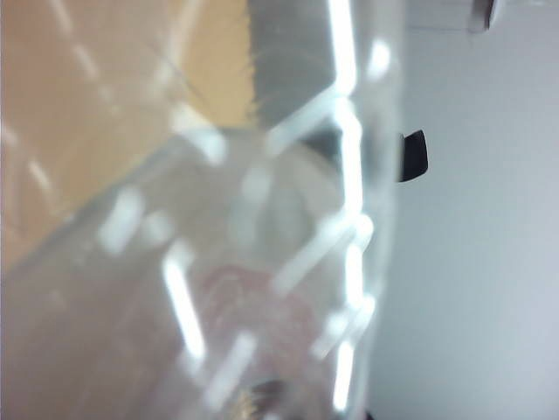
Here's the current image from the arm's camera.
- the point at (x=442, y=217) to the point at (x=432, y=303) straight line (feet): 1.2
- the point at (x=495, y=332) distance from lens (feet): 5.4
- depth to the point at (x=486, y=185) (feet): 5.3
